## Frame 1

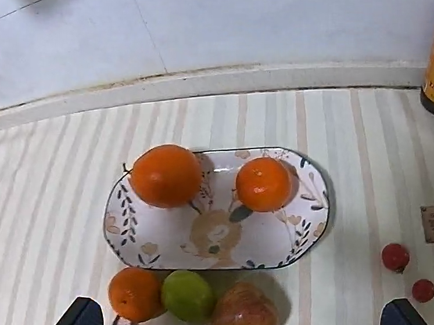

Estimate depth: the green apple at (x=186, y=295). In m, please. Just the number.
0.347

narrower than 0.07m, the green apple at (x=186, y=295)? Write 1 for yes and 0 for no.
1

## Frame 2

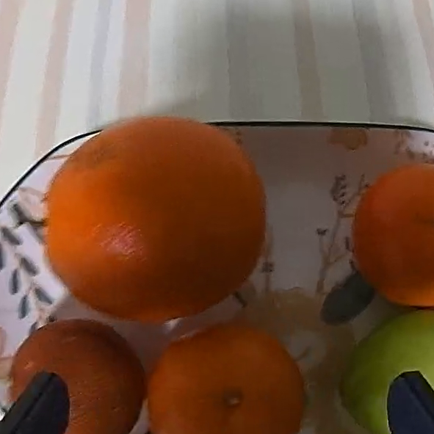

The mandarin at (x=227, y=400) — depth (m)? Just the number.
0.150

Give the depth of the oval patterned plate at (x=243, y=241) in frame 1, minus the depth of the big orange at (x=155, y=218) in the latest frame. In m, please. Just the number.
0.274

